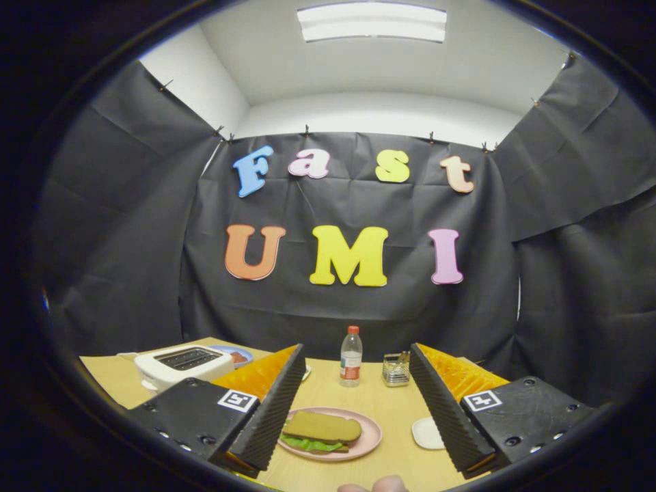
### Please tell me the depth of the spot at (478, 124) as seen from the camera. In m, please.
about 1.164 metres

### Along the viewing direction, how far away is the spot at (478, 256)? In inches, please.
about 36.5 inches

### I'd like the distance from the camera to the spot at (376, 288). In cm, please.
about 98.8 centimetres

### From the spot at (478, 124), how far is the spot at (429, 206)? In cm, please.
about 108.6 centimetres

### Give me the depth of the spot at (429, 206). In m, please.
about 1.046 metres

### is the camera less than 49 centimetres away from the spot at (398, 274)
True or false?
false

